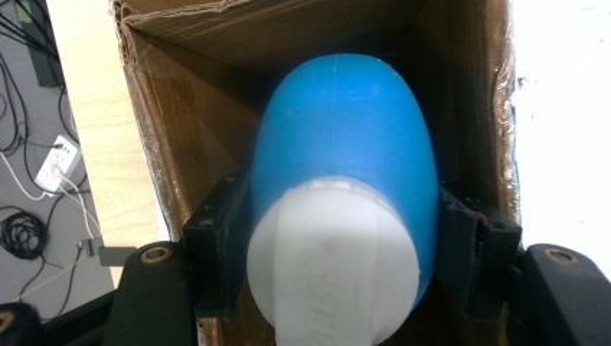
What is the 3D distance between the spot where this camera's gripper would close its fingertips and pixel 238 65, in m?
0.075

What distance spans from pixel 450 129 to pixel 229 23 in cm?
8.4

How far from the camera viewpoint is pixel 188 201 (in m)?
0.088

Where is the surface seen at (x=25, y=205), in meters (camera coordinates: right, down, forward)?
(-1.062, 0.121, 1.174)

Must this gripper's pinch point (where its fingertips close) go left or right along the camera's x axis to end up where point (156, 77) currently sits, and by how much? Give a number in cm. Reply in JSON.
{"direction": "left", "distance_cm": 5.6}

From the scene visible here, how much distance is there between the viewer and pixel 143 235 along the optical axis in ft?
1.044

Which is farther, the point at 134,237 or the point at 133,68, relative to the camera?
the point at 134,237

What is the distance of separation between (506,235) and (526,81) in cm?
20.2

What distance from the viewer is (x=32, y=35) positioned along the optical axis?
101.7 cm

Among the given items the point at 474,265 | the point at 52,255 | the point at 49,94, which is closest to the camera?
the point at 474,265

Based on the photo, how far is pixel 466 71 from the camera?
94 mm

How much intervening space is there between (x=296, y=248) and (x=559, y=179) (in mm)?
244

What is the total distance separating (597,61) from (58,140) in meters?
1.390

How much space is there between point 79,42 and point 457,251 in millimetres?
366

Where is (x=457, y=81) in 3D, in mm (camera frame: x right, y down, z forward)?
(50, -30, 102)

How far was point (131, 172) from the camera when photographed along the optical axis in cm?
30.8

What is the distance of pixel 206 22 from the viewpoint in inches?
3.67

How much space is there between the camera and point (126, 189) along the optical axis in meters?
0.314

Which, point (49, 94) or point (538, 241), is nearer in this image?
point (538, 241)

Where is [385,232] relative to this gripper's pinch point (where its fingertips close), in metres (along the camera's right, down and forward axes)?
(0.006, 0.004, -0.054)

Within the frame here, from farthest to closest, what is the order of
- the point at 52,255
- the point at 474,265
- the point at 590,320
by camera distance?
the point at 52,255 → the point at 474,265 → the point at 590,320

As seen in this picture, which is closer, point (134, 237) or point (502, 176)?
point (502, 176)

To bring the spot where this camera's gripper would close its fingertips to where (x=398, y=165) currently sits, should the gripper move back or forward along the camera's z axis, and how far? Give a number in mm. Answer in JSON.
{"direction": "back", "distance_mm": 36}

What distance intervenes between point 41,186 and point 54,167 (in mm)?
102

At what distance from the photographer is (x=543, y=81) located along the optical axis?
213mm

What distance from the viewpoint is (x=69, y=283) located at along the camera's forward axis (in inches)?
47.03

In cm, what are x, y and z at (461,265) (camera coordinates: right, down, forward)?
(3.8, 2.2, 7.5)
